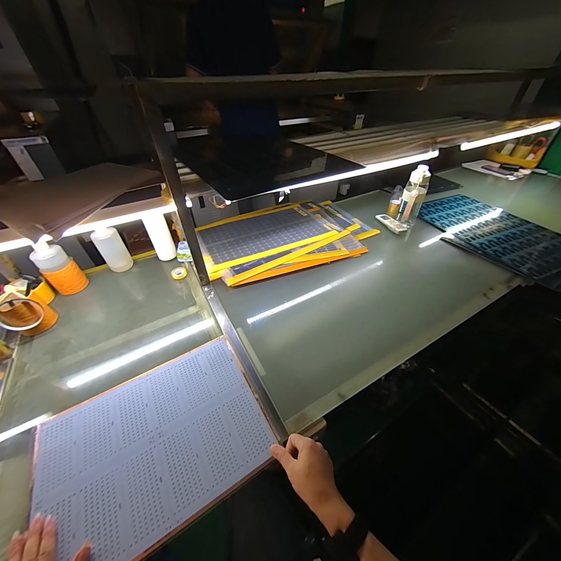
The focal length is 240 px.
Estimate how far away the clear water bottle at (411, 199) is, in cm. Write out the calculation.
Opposite edges: (426, 165), (401, 223)
True size ≈ 25.9 cm
Size in the image = √((426 − 401)² + (223 − 165)²) = 63 px
Distance from the camera = focal length × true size ÷ size in the image = 240 × 25.9 ÷ 63 = 98.7 cm
